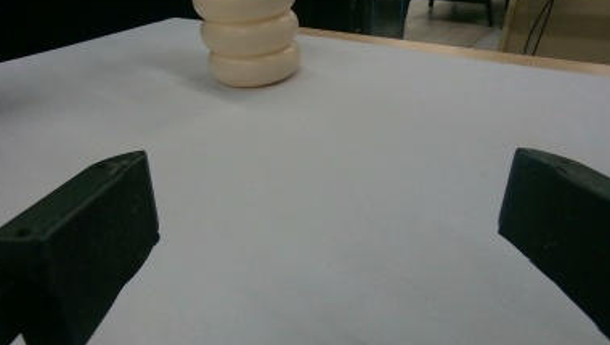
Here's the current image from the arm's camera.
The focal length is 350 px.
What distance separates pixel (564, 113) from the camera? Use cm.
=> 27.7 centimeters
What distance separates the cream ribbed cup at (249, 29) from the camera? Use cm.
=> 32.9 centimeters
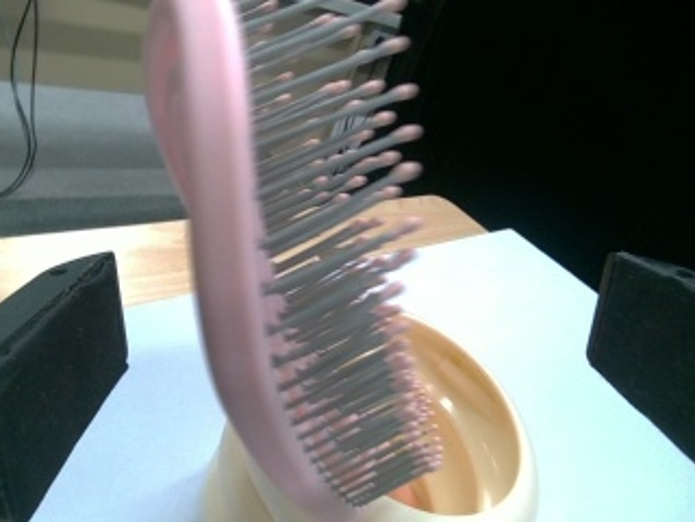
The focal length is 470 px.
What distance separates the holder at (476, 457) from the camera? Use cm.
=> 17.2 centimeters
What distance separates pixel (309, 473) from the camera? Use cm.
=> 6.9 centimeters
